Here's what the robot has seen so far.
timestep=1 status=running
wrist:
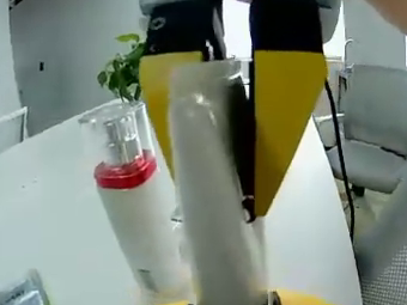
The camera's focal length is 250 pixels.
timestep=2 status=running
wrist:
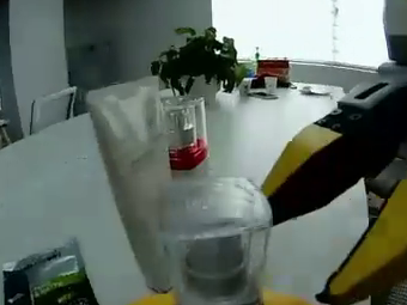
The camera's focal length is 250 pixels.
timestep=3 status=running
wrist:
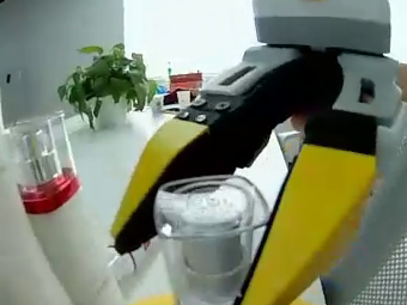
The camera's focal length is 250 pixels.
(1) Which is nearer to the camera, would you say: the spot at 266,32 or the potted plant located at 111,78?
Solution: the spot at 266,32
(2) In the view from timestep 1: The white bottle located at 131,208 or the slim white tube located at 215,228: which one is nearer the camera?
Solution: the slim white tube
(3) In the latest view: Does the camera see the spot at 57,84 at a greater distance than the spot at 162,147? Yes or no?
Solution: yes
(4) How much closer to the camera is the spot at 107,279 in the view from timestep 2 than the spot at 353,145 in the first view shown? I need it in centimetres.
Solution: 110.9 cm
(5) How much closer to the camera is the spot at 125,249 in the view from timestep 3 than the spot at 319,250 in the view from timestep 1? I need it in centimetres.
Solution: 14.2 cm
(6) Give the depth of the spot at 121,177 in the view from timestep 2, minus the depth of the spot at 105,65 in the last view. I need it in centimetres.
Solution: -70.5 cm
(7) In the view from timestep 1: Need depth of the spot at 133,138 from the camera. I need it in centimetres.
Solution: 15.8 cm
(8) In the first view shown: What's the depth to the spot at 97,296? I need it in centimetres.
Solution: 20.1 cm
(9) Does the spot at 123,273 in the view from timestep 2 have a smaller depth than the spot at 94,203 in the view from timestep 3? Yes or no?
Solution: yes
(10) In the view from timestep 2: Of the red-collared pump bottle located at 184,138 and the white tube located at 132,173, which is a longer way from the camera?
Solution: the red-collared pump bottle
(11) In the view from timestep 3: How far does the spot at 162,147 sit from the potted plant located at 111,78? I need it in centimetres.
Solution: 85.7 cm
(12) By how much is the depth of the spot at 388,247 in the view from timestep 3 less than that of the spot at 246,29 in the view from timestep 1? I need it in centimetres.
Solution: 198.7 cm
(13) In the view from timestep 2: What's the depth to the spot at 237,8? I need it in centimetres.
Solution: 221.5 cm
